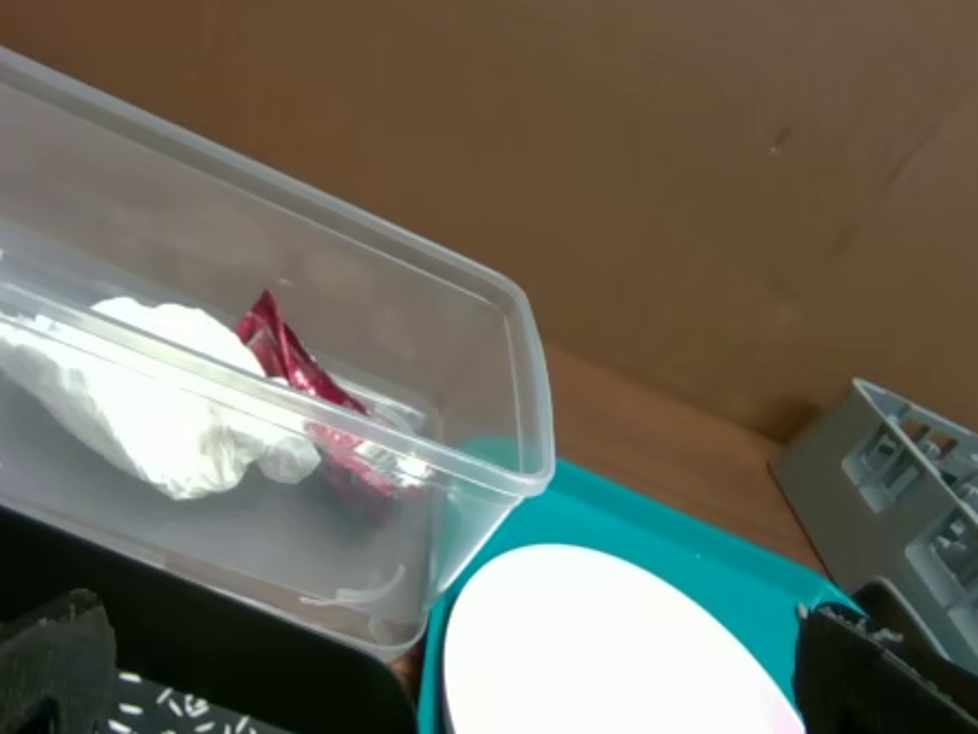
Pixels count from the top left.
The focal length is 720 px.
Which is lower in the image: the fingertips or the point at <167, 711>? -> the point at <167, 711>
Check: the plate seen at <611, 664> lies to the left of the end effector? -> no
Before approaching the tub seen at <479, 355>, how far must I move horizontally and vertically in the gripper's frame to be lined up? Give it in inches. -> right by 0.4 in / down by 3.5 in
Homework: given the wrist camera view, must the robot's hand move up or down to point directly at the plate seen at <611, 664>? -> down
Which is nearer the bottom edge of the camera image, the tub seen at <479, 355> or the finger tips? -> the finger tips
